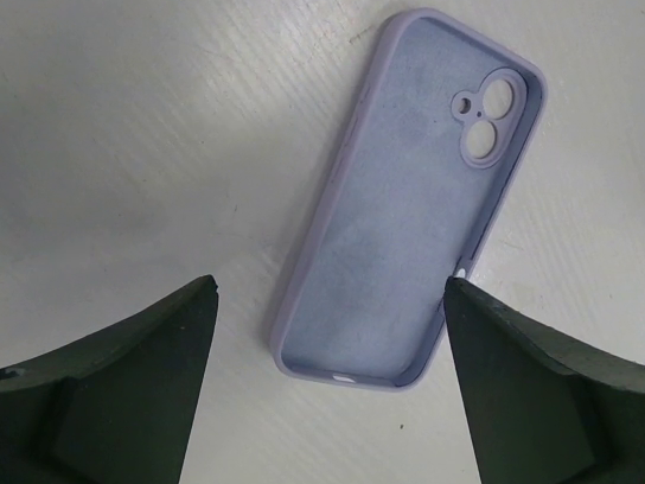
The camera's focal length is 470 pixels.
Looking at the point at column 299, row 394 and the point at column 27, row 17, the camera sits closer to the point at column 27, row 17.
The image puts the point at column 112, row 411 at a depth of 8cm.
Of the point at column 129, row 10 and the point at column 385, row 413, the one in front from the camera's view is the point at column 129, row 10.
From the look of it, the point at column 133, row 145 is 15cm from the camera.
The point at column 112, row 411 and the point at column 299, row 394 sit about 13cm from each other.
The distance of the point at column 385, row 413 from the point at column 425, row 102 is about 15cm.
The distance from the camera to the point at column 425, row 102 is 18cm.
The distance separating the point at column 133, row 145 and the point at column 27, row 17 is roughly 4cm.
